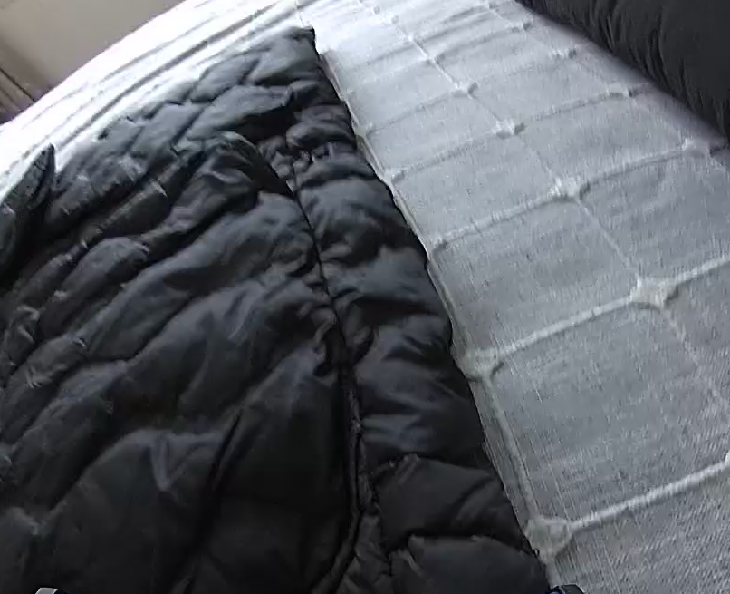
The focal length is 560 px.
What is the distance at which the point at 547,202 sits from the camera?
0.809 ft

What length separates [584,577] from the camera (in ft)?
0.45

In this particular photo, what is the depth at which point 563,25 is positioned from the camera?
0.36m

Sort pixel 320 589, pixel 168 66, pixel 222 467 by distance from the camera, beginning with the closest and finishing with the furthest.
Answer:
pixel 320 589 < pixel 222 467 < pixel 168 66

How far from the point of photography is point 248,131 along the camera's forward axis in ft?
1.17

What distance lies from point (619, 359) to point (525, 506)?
0.06 meters

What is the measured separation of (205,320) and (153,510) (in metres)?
0.07

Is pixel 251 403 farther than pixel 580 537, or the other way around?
pixel 251 403

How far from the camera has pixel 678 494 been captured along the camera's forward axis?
14.1 cm

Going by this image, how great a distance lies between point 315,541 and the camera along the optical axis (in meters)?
0.14

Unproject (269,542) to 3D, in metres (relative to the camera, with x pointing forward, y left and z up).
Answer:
(0.147, 0.027, -0.070)

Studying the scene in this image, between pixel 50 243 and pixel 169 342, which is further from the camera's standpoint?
pixel 50 243

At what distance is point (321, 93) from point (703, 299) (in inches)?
10.79

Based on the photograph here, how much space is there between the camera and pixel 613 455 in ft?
0.52

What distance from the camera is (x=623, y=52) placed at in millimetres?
273

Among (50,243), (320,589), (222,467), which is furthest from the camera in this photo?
(50,243)

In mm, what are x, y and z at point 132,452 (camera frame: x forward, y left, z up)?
(183, 84, -54)

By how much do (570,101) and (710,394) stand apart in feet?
0.66

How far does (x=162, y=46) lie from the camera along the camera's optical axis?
0.95 metres

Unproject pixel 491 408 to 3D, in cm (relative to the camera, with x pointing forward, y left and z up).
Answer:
(18.6, -4.4, -3.7)

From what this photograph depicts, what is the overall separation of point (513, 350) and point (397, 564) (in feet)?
0.32

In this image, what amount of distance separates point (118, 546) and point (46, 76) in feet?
9.38

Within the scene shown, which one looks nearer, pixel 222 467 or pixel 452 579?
pixel 452 579
